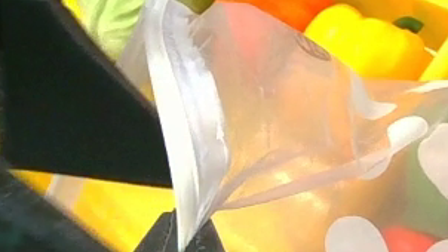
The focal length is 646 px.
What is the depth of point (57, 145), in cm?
23.7
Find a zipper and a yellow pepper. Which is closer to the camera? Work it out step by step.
Zipper: at (185, 104), depth ≈ 13.8 cm
Yellow pepper: at (365, 39), depth ≈ 32.8 cm
Comparison: 13.8 < 32.8
Closer to the camera: zipper
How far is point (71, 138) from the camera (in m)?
0.235
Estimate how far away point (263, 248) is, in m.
0.153
